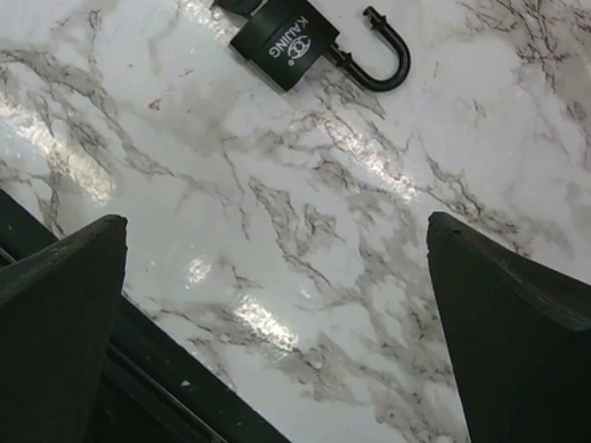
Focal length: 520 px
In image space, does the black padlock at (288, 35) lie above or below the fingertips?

above

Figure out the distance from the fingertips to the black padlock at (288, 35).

19.9 centimetres

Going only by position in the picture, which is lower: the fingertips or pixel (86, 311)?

pixel (86, 311)

